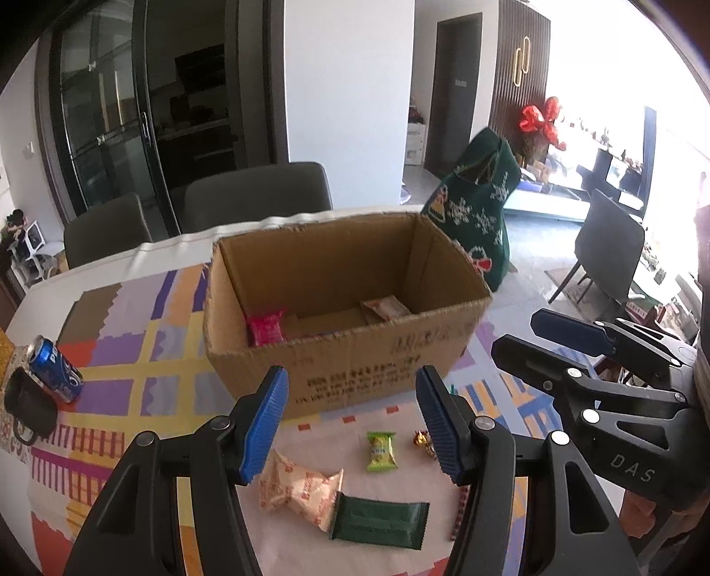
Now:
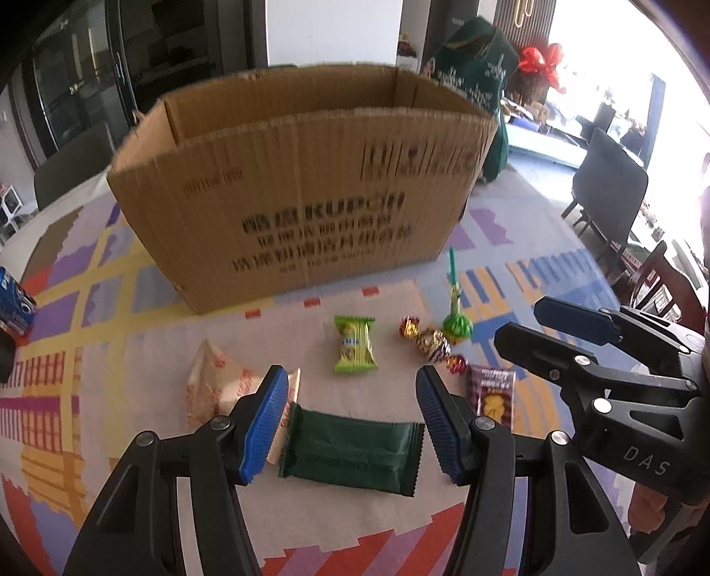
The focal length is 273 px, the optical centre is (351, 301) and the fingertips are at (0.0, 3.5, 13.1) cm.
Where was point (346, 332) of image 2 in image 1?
[375, 444]
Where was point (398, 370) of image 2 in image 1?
[412, 467]
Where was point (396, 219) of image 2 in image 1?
[413, 367]
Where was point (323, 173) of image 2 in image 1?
[366, 355]
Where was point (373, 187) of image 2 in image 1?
[399, 356]
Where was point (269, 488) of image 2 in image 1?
[319, 546]
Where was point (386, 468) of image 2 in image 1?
[402, 532]
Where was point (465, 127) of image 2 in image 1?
[467, 310]
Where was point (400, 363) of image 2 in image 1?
[413, 462]
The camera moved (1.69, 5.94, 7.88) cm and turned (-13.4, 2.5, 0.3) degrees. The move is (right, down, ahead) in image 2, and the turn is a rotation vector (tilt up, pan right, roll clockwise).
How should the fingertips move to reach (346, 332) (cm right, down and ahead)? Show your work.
In image 1: (375, 444)
Lens distortion: too large to triangulate
Estimated depth ≈ 19.3 cm
Right of the camera = (x − centre x) × depth ÷ focal length = (346 − 351) × 19.3 ÷ 273 = -0.4 cm
Down from the camera = (y − centre y) × depth ÷ focal length = (332 − 301) × 19.3 ÷ 273 = 2.2 cm
Offset = (right, down, depth) − fingertips = (-0.4, 2.2, 19.3) − (0.0, 3.5, 13.1) = (-0.4, -1.3, 6.2) cm
Would closing now pinch that exact spot? no
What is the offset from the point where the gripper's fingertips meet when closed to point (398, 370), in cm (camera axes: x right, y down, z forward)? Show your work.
In image 1: (412, 467)
Lens distortion: too large to triangulate
Estimated depth ≈ 19.3 cm
Right of the camera = (x − centre x) × depth ÷ focal length = (398 − 351) × 19.3 ÷ 273 = 3.3 cm
Down from the camera = (y − centre y) × depth ÷ focal length = (370 − 301) × 19.3 ÷ 273 = 4.9 cm
Offset = (right, down, depth) − fingertips = (3.3, 4.9, 19.3) − (0.0, 3.5, 13.1) = (3.3, 1.4, 6.2) cm
Would closing now pinch that exact spot? no
